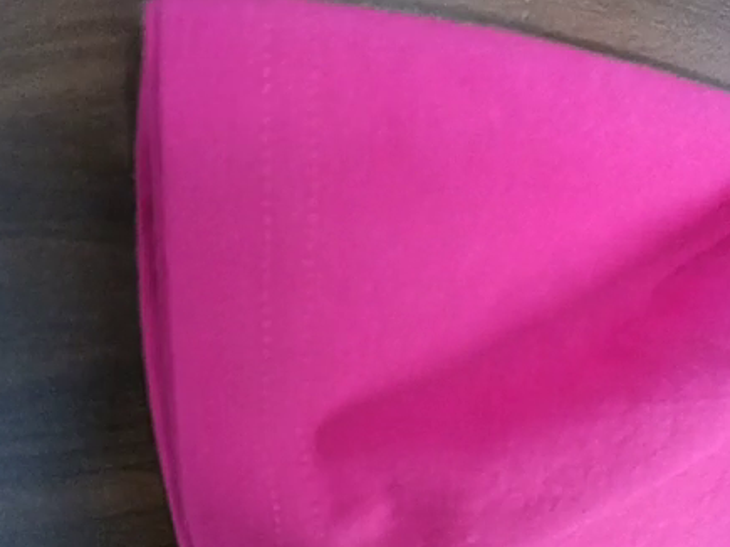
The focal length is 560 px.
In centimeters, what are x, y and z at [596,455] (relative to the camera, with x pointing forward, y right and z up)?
(10.8, 4.9, -3.7)

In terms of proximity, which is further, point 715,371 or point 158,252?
point 715,371

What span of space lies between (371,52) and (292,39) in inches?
0.49

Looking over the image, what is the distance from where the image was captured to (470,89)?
0.09 metres

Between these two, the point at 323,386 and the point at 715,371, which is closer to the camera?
the point at 323,386

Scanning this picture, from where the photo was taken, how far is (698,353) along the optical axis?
0.363 ft

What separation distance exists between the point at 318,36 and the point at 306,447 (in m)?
0.07

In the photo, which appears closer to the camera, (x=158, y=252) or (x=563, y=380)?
(x=158, y=252)

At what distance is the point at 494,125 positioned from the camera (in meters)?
0.09

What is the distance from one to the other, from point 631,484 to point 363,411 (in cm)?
6.9

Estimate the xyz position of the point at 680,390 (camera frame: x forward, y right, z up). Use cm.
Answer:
(11.1, 7.1, -2.4)

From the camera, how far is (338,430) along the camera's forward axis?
94mm

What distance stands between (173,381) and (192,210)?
0.03 m

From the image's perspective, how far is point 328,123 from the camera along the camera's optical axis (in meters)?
0.09

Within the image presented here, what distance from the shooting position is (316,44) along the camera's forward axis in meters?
0.08

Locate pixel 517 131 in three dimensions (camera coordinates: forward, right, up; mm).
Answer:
(94, 26, 25)

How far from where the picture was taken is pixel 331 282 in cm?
9.0

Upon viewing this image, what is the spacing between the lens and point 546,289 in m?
0.10

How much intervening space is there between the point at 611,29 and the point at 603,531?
0.11 metres

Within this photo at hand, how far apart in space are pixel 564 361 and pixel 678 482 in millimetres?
57

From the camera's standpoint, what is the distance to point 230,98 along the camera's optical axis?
8.0cm
